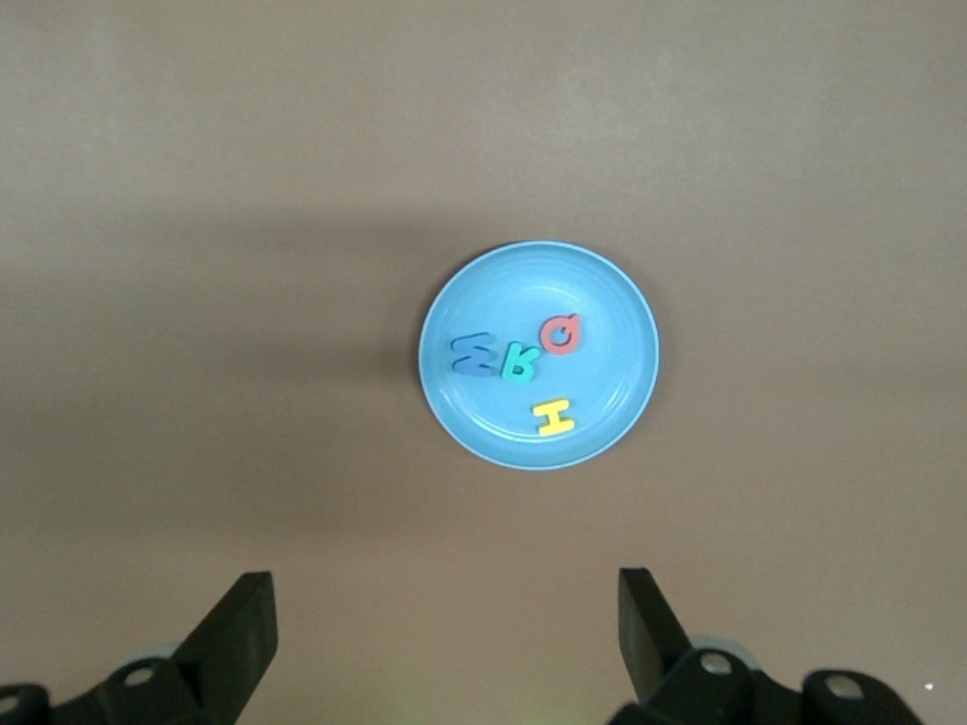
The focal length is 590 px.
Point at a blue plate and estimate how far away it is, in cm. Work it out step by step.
Pixel: (538, 340)
Opposite edges: (419, 355), (658, 355)
Span in the image = 658 − 419 = 239 px
Physical span ≈ 19.6 cm
Depth = focal length × physical span / span in the image = 590 × 19.6 / 239 = 48.4 cm
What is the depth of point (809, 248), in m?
0.468
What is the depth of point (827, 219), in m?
0.461
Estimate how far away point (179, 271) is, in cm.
49.0
